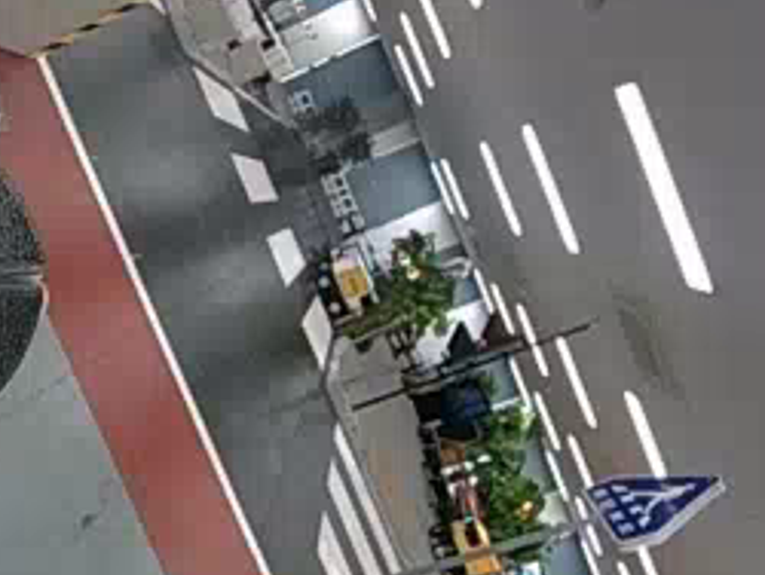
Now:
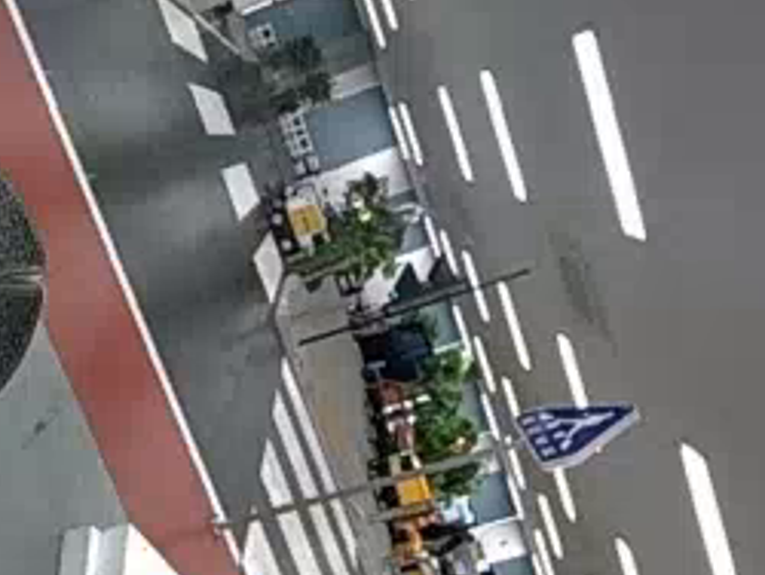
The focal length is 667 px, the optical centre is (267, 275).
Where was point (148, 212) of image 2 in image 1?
[193, 284]
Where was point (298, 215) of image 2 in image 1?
[345, 277]
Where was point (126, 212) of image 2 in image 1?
[171, 286]
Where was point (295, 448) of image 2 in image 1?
[352, 518]
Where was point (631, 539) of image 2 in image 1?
out of view
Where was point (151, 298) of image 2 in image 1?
[199, 372]
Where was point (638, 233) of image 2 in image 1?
[703, 285]
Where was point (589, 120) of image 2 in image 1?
[639, 171]
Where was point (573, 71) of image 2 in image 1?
[620, 124]
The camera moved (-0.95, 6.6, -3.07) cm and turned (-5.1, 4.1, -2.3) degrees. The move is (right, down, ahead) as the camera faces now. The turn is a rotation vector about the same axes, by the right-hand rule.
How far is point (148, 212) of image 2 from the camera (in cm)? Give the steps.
Match in image 1: (193, 284)
Lens distortion: small
With the camera's turn undone = (193, 284) rotated by (5.1, -4.1, 2.3) degrees = (145, 220)
Disparity in y = 220 - 212 = 8 px, too small to triangulate
Depth ~ 403.3 cm
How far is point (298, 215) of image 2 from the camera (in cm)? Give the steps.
Match in image 1: (345, 277)
Lens distortion: small
With the camera's turn undone = (345, 277) rotated by (5.1, -4.1, 2.3) degrees = (298, 220)
Disparity in y = 220 - 215 = 5 px, too small to triangulate
Depth ~ 909.5 cm
